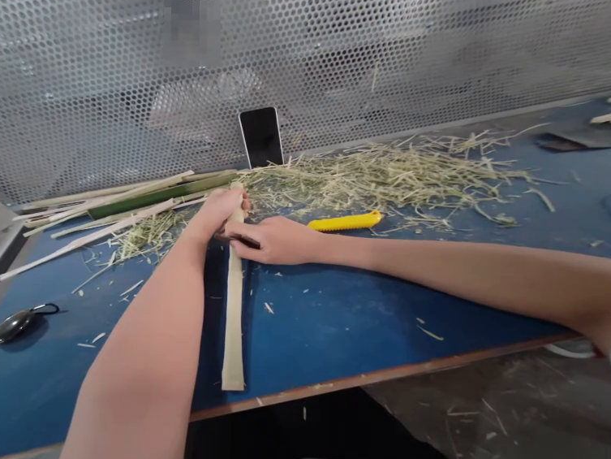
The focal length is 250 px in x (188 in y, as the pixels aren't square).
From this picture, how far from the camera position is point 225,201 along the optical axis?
0.41 meters

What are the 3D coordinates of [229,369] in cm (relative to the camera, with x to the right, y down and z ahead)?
(-7.4, 19.0, 23.0)

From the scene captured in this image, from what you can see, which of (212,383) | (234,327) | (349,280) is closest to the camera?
(212,383)

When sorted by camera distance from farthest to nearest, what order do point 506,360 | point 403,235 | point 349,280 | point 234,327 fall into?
point 506,360 > point 403,235 > point 349,280 > point 234,327

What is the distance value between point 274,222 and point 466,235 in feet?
0.94

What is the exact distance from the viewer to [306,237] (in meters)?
0.34

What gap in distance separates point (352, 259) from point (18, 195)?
76.8 centimetres

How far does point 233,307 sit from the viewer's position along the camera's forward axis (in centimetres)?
28.6

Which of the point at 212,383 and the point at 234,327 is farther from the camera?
the point at 234,327

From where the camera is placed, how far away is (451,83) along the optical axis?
0.85m

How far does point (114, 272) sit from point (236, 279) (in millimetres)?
216

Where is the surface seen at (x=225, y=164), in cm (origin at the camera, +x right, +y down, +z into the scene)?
(-19.2, -20.8, 59.8)

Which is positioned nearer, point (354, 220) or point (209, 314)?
point (209, 314)

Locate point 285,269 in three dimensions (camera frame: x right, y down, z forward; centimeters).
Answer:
(-2.9, 7.7, 36.0)

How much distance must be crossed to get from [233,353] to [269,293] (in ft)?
0.34

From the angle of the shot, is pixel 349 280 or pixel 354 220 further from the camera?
pixel 354 220

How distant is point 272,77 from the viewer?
53.6cm

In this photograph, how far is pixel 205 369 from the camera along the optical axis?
8.98 inches

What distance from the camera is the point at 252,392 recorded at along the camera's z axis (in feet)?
0.74

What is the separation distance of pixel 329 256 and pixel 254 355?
18.0 cm

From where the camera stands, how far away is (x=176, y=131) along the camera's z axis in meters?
0.51

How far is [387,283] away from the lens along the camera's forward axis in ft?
1.17

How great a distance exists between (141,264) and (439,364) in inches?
16.24
